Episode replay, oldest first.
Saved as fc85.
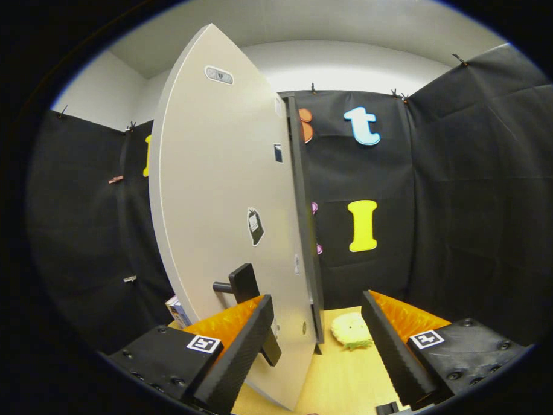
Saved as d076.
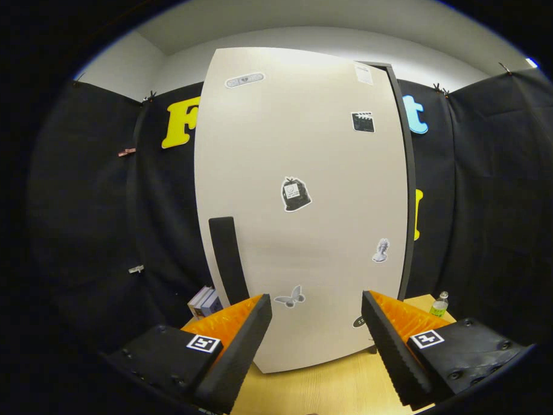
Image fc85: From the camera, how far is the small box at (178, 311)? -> That's 60.7 cm.
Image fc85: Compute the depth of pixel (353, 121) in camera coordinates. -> Its depth is about 91.5 cm.
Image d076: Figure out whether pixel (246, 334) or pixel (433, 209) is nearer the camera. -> The nearer one is pixel (246, 334).
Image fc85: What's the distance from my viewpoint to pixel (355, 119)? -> Pixel (355, 119) sits about 91.3 cm away.
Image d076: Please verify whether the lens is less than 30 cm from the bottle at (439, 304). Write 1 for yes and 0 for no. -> 0
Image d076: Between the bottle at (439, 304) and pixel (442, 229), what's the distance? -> Around 51.6 cm.
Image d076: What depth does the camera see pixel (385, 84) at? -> About 28.3 cm from the camera.
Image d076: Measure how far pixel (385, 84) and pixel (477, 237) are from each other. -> Approximately 96.4 cm.
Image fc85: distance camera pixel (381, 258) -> Roughly 91.9 cm from the viewpoint.
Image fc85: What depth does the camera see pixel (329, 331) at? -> Approximately 62.7 cm.
